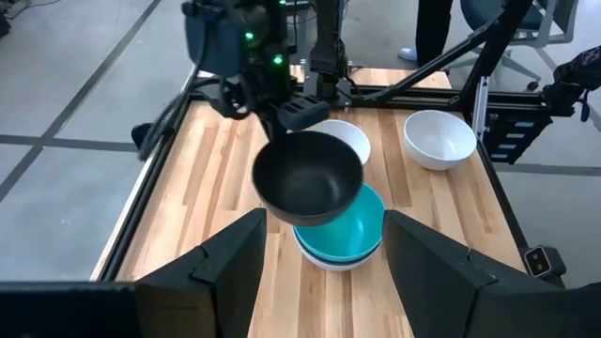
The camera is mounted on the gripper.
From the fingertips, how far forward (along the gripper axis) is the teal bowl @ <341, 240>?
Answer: 34.8 centimeters
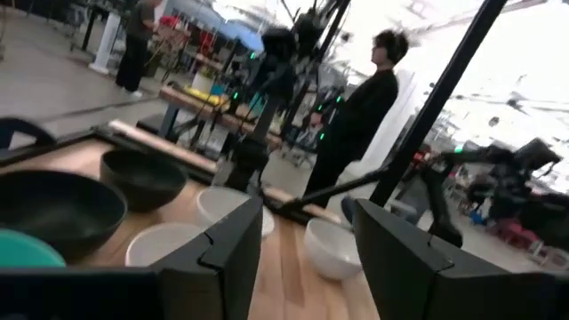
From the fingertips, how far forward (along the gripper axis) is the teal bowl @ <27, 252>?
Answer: 13.2 centimeters
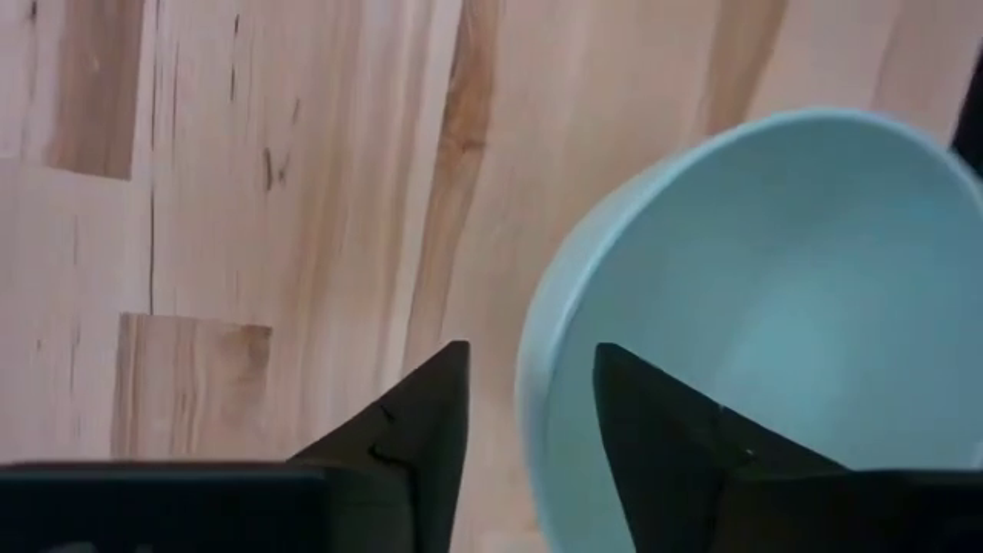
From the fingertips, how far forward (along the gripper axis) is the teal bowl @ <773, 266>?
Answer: 6.2 centimeters
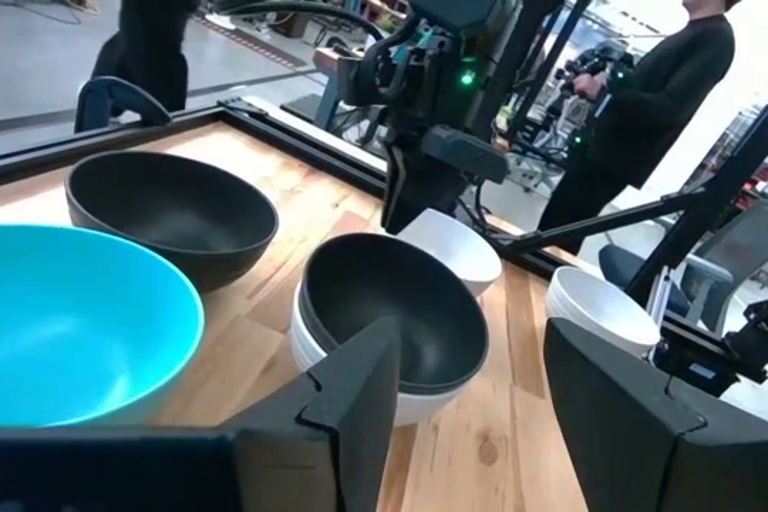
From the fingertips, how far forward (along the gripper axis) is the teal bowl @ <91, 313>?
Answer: 17.2 centimeters
